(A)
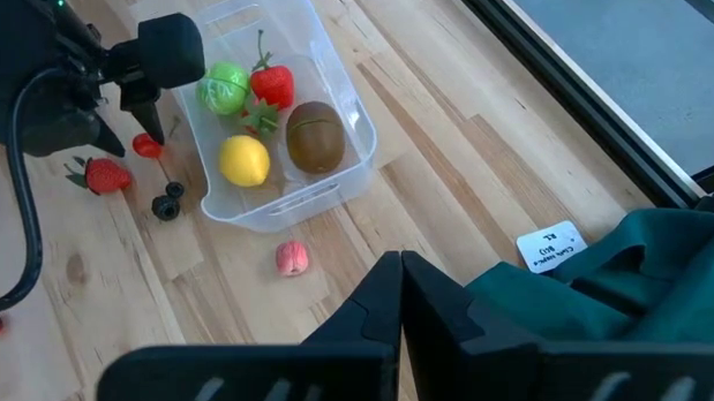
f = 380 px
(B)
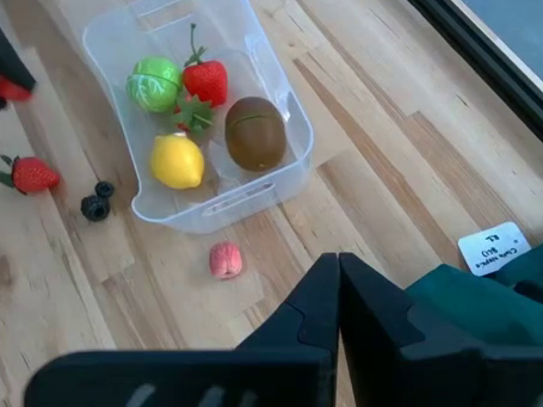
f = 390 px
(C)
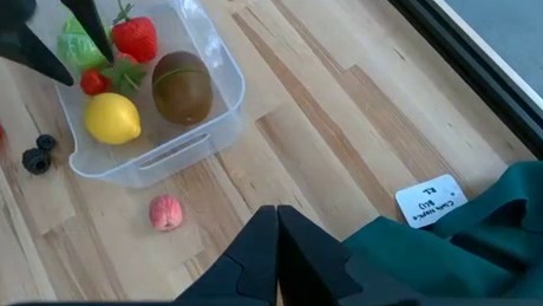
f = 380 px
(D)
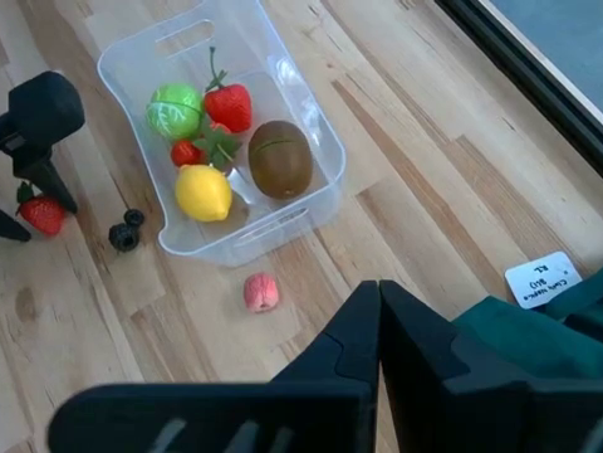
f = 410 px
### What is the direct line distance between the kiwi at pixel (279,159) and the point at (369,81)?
0.140 m

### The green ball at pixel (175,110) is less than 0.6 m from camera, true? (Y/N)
Y

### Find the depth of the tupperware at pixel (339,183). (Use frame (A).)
0.326 m

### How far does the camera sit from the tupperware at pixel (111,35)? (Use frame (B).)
0.416 m

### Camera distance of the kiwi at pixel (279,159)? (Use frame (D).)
0.337 m

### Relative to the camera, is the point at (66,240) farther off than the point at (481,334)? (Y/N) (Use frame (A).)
Y

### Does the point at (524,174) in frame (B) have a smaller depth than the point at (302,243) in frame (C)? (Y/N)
N

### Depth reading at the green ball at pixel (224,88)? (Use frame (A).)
0.360 m

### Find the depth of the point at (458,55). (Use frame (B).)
0.382 m

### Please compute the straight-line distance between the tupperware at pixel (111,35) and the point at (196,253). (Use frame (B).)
0.250 m

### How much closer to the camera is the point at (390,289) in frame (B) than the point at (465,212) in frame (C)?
0.235 m

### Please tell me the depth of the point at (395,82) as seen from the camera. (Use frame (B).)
0.381 m

